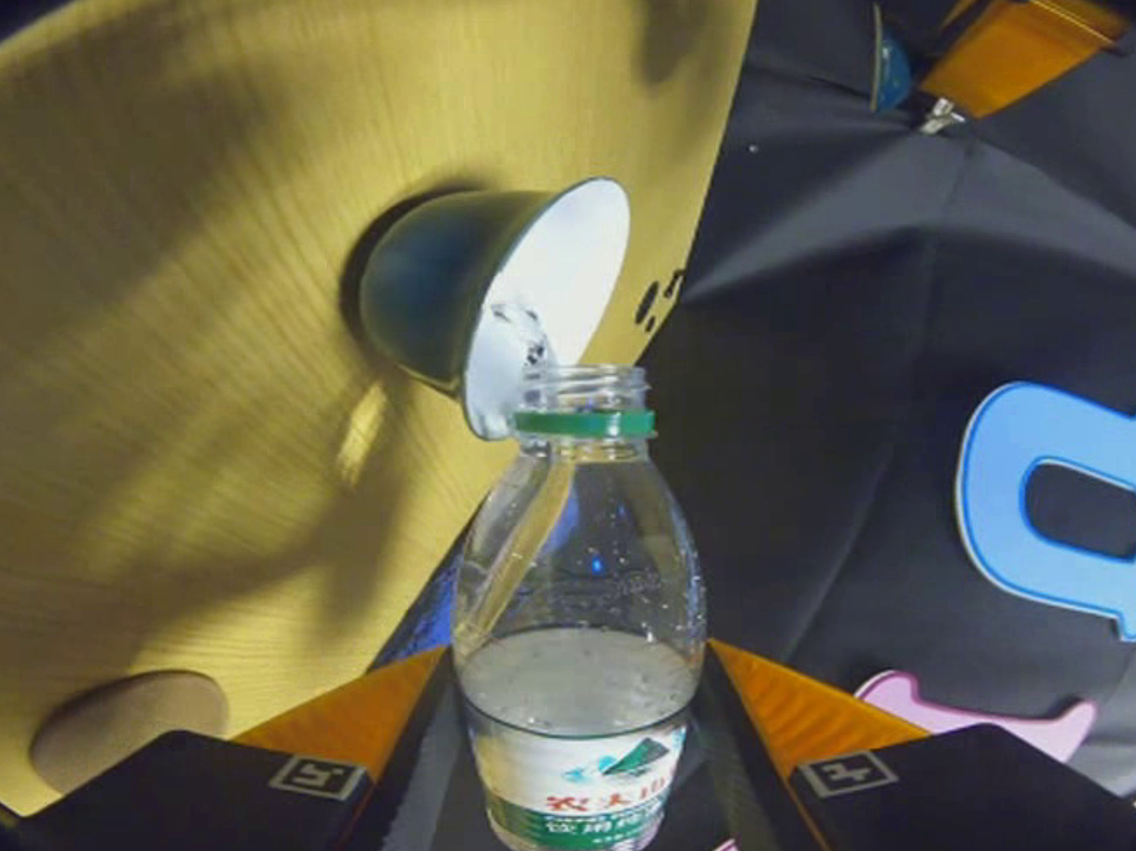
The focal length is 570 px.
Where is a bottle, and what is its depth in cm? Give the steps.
Pixel: (579, 596)
Endpoints: (454, 613), (704, 613)
Size in the image = 704 - 454 = 250 px
Physical size ~ 5.5 cm
Depth = focal length * physical size / size in the image = 570 * 5.5 / 250 = 12.5 cm
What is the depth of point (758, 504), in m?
0.626
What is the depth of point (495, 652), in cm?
11.7
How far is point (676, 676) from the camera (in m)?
0.118
